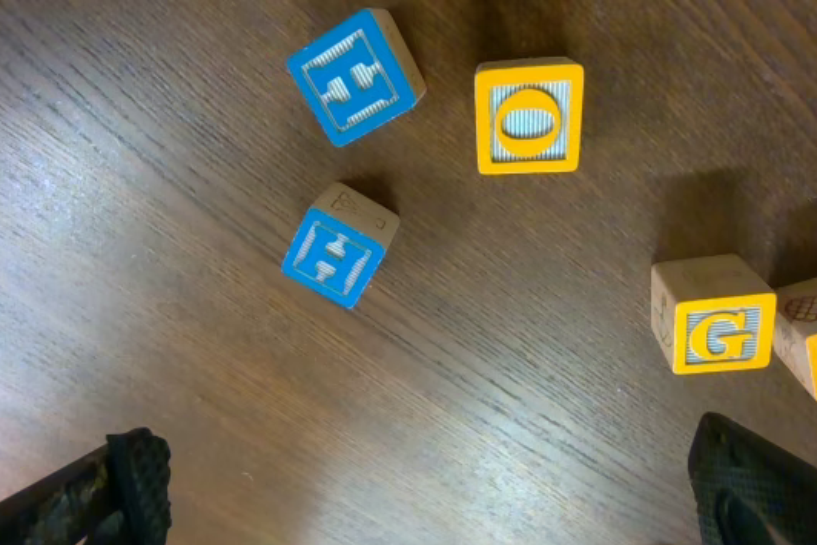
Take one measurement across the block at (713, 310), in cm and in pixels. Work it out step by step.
Physical size ≈ 4.2 cm
Opposite edges: (709, 256), (718, 371)
Size in the image = √((718 − 709)² + (371 − 256)²) = 115 px
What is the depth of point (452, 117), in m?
0.177
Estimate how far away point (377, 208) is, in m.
0.191
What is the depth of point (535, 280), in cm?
20.2
